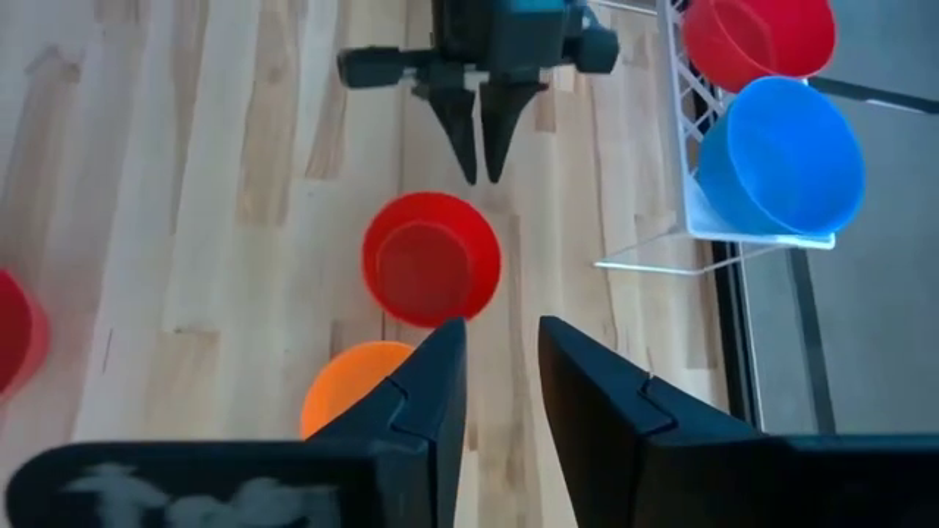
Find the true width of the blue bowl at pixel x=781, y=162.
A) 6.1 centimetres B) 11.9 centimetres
B)
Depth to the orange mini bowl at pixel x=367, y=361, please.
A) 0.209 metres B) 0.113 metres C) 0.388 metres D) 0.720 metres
C)
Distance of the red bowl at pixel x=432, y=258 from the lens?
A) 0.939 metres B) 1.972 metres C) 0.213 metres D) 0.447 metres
D)
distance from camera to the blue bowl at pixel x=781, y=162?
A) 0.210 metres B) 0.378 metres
B)
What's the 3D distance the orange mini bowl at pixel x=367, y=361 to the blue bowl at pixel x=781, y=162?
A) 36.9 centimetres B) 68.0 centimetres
A)
